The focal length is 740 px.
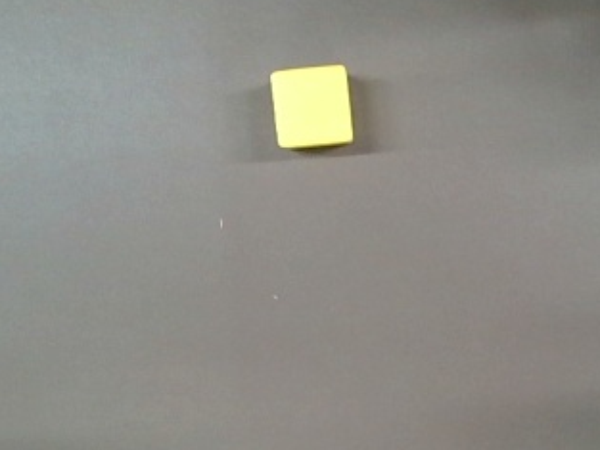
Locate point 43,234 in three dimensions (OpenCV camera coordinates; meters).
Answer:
(-0.189, 0.009, 0.573)

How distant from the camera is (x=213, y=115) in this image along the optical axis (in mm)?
555

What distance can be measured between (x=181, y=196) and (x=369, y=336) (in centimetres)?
17.4

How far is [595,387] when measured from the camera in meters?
0.54

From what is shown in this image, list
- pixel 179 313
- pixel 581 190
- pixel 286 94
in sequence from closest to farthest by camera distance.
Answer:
1. pixel 286 94
2. pixel 581 190
3. pixel 179 313

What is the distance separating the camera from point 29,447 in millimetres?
588

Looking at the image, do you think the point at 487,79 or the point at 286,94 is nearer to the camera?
the point at 286,94

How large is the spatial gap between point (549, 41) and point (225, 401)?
358mm

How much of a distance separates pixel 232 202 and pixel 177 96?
84 millimetres

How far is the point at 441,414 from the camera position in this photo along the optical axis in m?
0.56

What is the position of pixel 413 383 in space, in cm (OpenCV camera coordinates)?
(8.7, 12.2, 55.6)

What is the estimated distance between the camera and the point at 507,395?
1.805ft

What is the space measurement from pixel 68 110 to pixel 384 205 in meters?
0.24

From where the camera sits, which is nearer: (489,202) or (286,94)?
(286,94)

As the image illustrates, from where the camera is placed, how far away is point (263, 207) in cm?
55.6

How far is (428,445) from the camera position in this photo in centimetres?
55.9

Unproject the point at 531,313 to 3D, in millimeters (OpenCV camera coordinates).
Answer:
(175, 66, 544)

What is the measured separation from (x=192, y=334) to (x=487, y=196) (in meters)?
0.24

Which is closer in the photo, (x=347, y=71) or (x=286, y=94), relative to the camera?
(x=286, y=94)

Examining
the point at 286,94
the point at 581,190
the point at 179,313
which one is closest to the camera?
the point at 286,94

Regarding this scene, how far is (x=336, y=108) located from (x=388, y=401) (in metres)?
0.22

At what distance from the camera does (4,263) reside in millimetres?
577

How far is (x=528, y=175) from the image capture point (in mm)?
537
